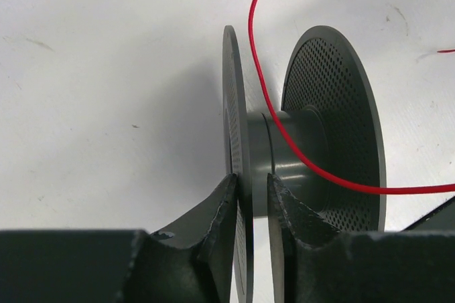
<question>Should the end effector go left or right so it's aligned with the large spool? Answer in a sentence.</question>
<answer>From the hand's current position, the large spool is to the right.</answer>
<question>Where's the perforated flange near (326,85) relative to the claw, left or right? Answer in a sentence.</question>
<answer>In the photo, the perforated flange near (326,85) is found to the right of the gripper.</answer>
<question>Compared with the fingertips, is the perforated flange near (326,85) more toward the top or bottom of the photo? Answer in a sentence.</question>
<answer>The perforated flange near (326,85) is nearer the top of the photo than the fingertips.</answer>
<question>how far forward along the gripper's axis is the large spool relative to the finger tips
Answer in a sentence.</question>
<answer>The approach depth from the fingertips to the large spool is about 2.1in.</answer>
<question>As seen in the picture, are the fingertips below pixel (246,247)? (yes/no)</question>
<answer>No.</answer>
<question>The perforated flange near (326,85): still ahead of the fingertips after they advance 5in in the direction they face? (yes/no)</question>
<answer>no</answer>
